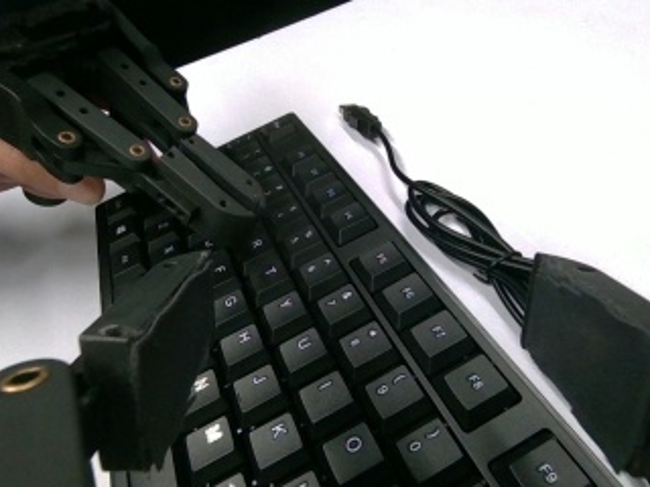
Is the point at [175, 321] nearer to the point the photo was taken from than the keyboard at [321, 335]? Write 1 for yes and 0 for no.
1
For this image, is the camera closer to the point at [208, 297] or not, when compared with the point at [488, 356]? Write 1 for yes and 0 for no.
1
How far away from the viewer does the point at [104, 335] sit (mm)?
64
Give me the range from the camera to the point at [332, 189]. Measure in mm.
202
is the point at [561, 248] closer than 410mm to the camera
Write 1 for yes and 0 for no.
1
